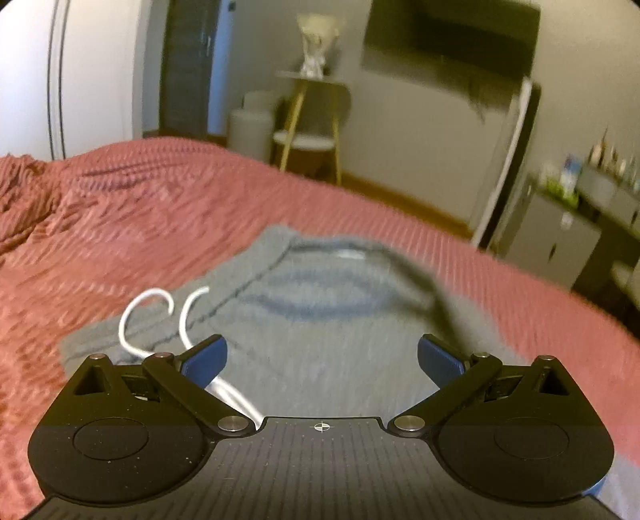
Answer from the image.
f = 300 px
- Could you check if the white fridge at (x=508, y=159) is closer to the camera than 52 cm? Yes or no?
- No.
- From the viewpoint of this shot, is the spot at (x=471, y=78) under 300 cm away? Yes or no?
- Yes.
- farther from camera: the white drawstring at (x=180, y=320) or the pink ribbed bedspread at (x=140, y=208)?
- The pink ribbed bedspread.
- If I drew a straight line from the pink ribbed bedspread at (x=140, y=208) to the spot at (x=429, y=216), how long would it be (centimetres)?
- 158.0 cm.
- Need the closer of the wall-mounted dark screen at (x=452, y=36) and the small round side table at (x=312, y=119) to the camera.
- The wall-mounted dark screen.
